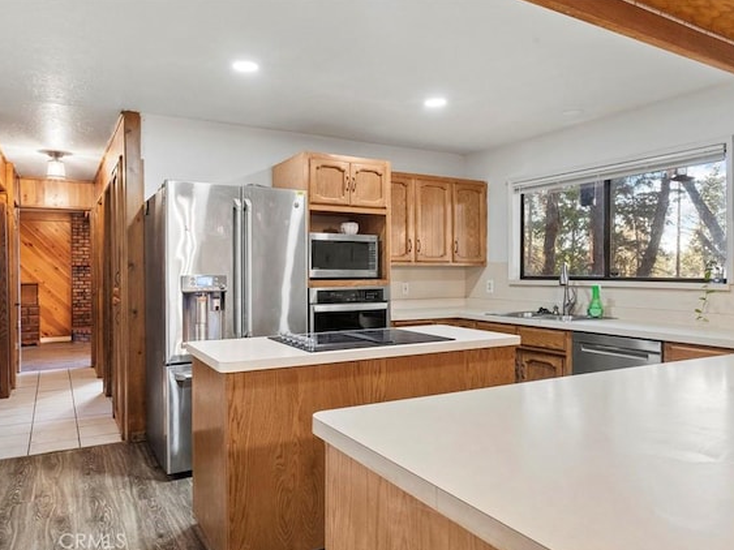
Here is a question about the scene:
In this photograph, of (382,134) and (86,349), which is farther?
(86,349)

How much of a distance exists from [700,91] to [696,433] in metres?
3.13

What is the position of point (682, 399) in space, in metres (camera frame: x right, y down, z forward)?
(0.77, 0.31, 1.34)

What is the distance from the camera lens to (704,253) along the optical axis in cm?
350

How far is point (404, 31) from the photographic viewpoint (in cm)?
251

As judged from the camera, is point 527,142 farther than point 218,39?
Yes

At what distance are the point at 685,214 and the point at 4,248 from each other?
228 inches

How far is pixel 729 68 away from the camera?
984 mm

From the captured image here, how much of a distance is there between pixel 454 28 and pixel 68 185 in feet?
18.9

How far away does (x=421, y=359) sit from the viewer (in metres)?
2.42

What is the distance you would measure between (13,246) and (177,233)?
3447 mm

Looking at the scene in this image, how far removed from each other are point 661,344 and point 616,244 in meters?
1.18

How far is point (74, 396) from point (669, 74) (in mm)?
5542

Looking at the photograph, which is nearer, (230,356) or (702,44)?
(702,44)

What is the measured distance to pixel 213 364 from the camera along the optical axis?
2.05 metres

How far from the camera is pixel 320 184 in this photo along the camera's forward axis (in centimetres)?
382

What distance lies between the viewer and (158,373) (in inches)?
132

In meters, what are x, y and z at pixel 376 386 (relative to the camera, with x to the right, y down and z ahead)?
(0.04, 0.48, 2.31)

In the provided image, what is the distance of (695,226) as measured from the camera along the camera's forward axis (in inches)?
140

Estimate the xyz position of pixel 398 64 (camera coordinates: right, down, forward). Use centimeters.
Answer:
(17, -114, 292)

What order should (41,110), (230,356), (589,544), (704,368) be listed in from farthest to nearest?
(41,110) > (230,356) > (704,368) > (589,544)

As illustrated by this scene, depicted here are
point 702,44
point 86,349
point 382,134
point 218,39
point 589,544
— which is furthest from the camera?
point 86,349

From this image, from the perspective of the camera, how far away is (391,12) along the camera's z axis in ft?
7.60
